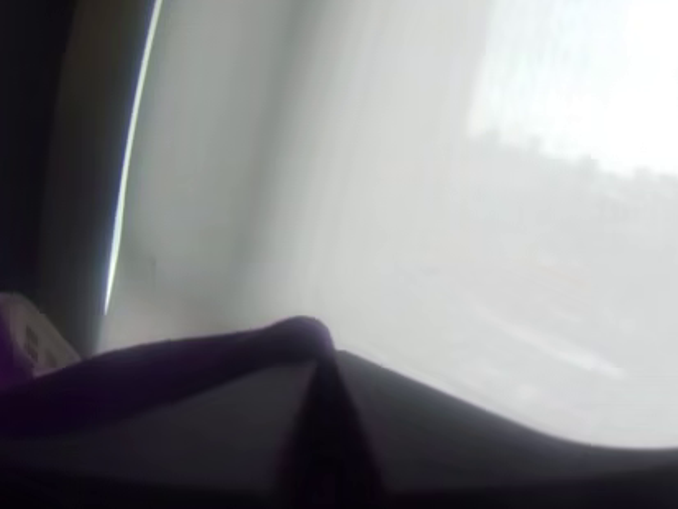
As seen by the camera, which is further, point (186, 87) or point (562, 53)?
point (186, 87)

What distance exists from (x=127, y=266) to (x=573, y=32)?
3.817ft

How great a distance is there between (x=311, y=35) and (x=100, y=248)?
2.900 ft

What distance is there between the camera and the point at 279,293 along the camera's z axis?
3.420ft

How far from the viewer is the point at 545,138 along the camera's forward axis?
726 mm

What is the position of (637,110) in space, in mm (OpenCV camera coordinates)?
(389, -181, 642)

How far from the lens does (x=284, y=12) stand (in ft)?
3.282

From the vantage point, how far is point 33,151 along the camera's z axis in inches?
65.98

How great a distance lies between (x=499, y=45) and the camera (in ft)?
2.469

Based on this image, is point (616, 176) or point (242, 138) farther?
point (242, 138)

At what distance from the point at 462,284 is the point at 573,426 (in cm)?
26.8

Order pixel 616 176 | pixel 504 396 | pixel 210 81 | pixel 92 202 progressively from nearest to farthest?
pixel 616 176 → pixel 504 396 → pixel 210 81 → pixel 92 202

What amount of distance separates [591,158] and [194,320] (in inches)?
34.61

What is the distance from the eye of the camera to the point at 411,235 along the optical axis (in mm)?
868

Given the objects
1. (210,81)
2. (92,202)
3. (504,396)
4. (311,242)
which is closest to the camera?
(504,396)

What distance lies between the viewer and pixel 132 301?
137.5 cm

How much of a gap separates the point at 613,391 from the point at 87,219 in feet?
4.605

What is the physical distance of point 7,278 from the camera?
174.8 centimetres

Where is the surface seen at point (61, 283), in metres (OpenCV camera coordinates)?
(-0.890, 0.103, 1.662)

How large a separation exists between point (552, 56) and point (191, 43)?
811 millimetres

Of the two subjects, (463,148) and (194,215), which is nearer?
(463,148)

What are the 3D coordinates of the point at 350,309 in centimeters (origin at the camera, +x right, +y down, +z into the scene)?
(1.9, 9.3, 94.9)

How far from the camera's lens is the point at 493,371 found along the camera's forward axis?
2.621 ft
